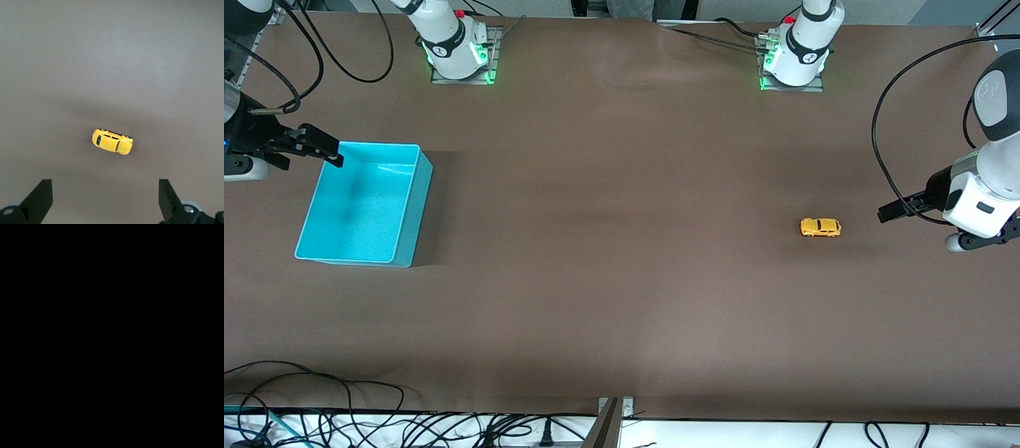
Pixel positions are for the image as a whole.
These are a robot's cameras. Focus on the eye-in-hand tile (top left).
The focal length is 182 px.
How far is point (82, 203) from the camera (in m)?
0.523
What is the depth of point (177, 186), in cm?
50.1
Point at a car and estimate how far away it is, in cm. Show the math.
Pixel: (112, 142)
Edge pixels: (92, 136), (131, 147)
Apparent span = √((131 − 92)² + (147 − 136)²) = 41 px
Physical span ≈ 10.4 cm
Distance from the camera = focal length × physical span / apparent span = 182 × 10.4 / 41 = 46.2 cm
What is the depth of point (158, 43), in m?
0.438
